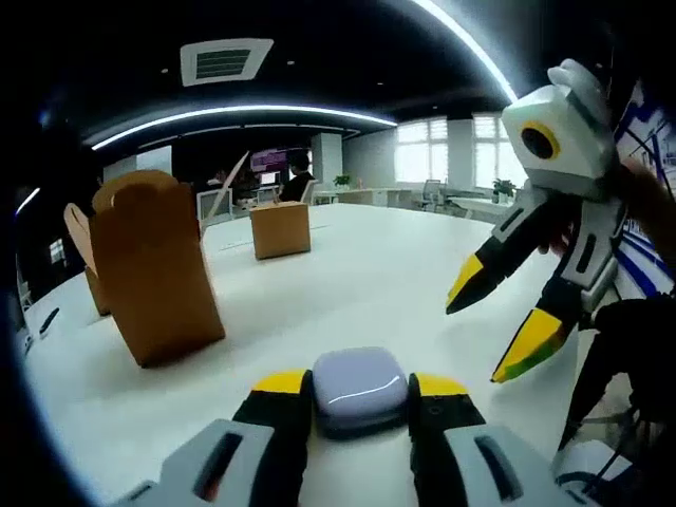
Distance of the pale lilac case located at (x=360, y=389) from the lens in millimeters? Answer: 92 millimeters
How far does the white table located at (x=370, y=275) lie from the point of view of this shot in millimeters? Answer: 277 millimeters
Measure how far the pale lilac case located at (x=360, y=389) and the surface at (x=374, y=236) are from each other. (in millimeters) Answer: 398 millimeters
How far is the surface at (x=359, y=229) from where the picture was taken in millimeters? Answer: 524 millimeters
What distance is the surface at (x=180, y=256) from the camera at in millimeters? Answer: 124 millimeters
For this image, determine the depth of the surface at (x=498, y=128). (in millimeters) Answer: 2962 millimeters
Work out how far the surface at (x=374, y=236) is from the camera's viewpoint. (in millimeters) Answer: 467 millimeters
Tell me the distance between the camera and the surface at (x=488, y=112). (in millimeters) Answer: 2947 millimeters
